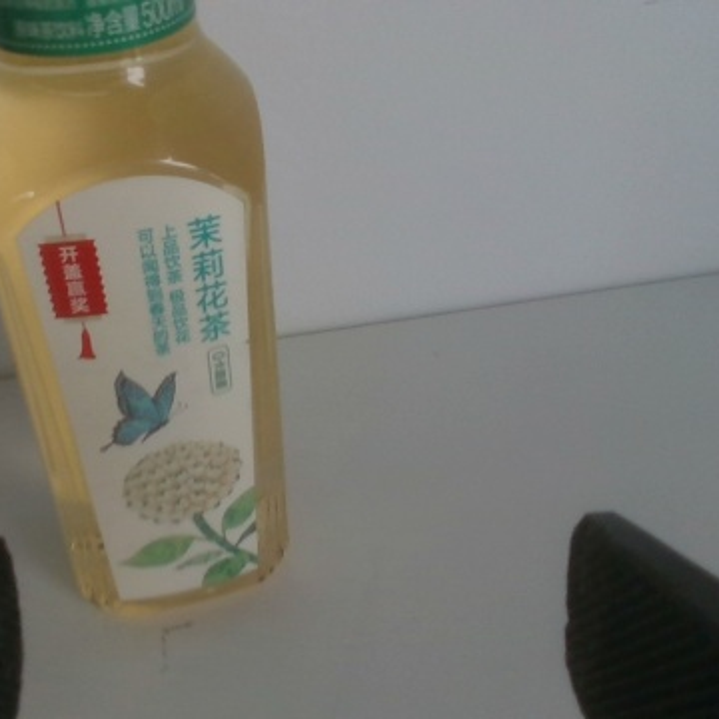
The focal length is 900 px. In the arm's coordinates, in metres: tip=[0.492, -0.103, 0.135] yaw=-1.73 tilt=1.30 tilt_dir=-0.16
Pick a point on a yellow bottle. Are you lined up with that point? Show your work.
Yellow bottle: pixel (142, 342)
Going straight down, the gripper lands: below the picture
Error right in the picture ≈ -0.033 m
Error up in the picture ≈ 0.092 m
Picture right, in the arm's axes = (cos(yaw), sin(yaw)) = (cos(-1.73), sin(-1.73)) = (-0.159, -0.987)
Picture up, in the arm's axes = (-sin(yaw), cos(yaw)) = (0.987, -0.159)
Move = error right × picture right + error up × picture up = -0.033 × (-0.159, -0.987) + 0.092 × (0.987, -0.159) = (0.096, 0.018) m
New position = tip + move = (0.492, -0.103) + (0.096, 0.018) = (0.588, -0.085) m
Distance to move = √(0.096² + 0.018²) = 0.098 m
Lined up (within 0.02 m)? 0.098 ≥ 0.02, so no
